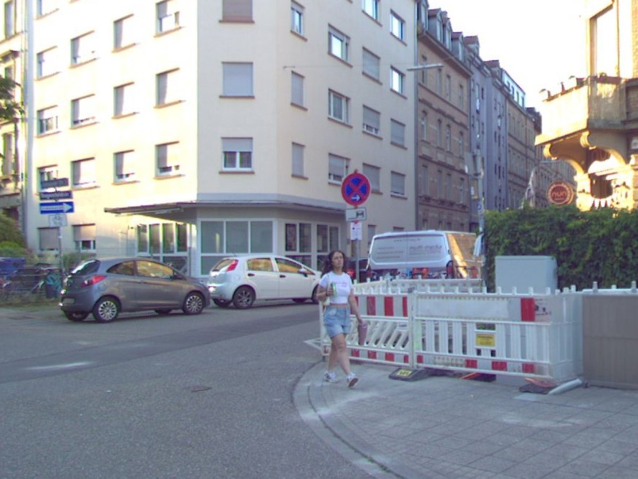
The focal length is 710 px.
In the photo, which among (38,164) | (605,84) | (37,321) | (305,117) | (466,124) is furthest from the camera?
(466,124)

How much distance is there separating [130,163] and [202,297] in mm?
13964

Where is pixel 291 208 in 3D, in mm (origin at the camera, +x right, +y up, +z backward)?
(-965, 1124, -26934)

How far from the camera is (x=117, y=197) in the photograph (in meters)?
31.9

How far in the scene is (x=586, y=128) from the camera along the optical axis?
14.9m

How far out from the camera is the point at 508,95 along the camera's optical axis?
207 feet

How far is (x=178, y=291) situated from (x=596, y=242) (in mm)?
12195

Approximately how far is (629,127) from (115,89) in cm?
2347

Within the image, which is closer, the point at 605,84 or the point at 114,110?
the point at 605,84

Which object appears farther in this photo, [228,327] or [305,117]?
[305,117]

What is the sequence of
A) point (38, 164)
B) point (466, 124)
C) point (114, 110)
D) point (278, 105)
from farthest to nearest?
point (466, 124) → point (38, 164) → point (114, 110) → point (278, 105)

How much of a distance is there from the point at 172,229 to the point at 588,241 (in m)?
21.9

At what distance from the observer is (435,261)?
43.5 feet

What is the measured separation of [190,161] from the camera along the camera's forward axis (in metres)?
27.8

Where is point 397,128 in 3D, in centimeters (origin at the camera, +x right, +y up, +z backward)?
(438, 595, -3929)

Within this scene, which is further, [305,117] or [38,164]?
[38,164]

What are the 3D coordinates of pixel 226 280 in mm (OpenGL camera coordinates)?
(-2481, -1094, -20361)

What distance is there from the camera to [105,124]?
32.8 metres

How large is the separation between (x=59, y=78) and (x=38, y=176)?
5.02 m

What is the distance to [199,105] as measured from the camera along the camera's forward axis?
27.6m

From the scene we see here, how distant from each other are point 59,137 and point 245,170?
12748 millimetres

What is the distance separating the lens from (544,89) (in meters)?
16.5

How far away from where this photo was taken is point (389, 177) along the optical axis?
1482 inches
